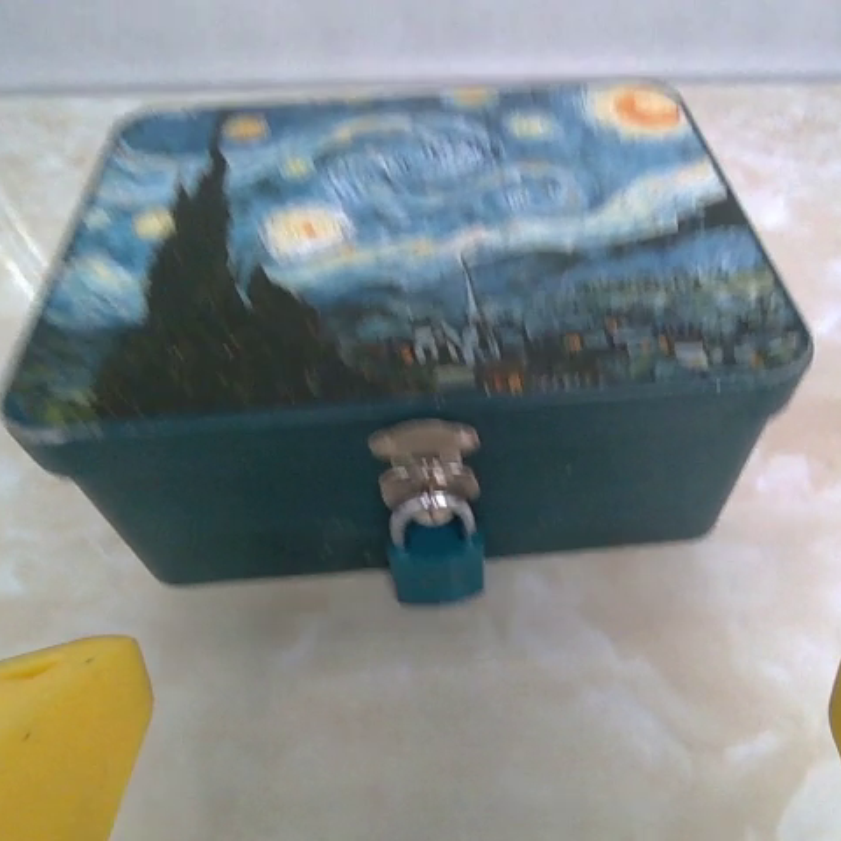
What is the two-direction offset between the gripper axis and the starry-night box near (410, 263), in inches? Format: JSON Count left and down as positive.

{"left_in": 0.8, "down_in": -1.3}

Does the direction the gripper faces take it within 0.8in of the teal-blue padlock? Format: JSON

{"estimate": false}

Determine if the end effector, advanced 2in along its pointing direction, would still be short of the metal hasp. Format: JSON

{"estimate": true}

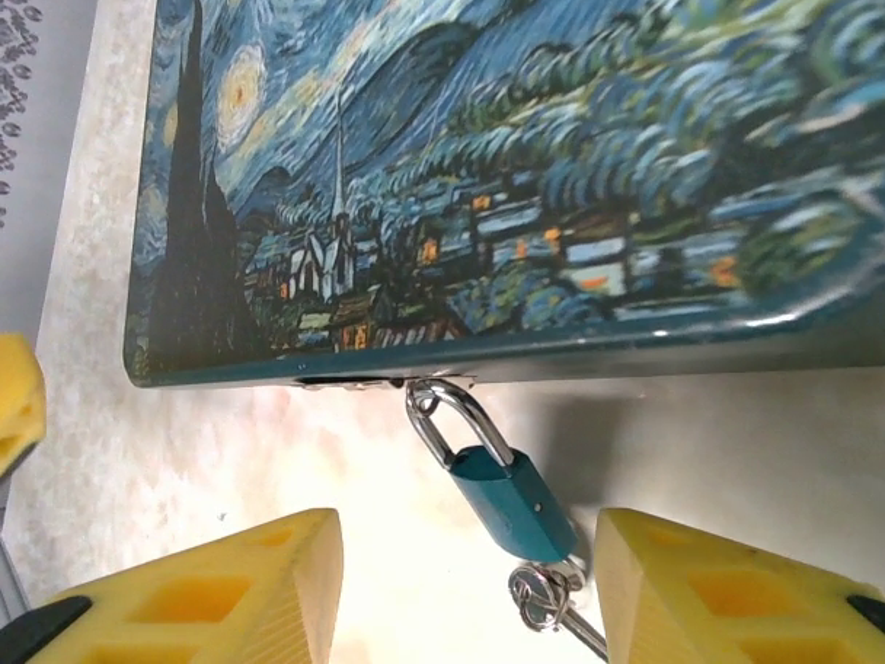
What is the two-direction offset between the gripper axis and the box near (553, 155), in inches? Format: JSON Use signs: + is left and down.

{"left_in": -0.4, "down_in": -2.4}

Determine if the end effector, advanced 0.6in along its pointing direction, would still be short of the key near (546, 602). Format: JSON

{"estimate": true}

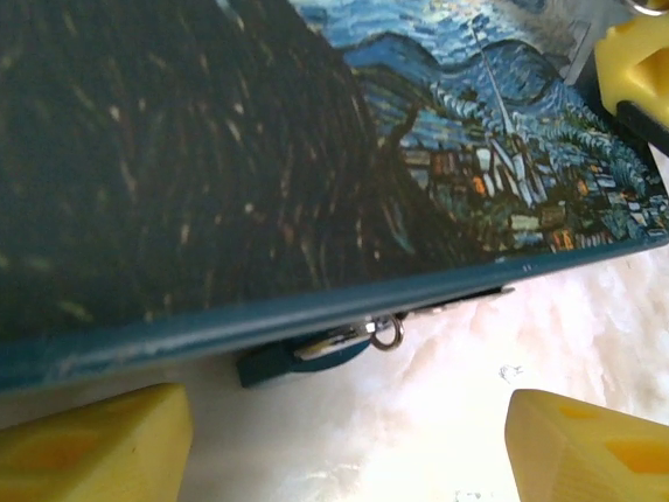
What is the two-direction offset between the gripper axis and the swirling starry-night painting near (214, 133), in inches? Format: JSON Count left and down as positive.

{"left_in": 0.5, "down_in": -2.4}

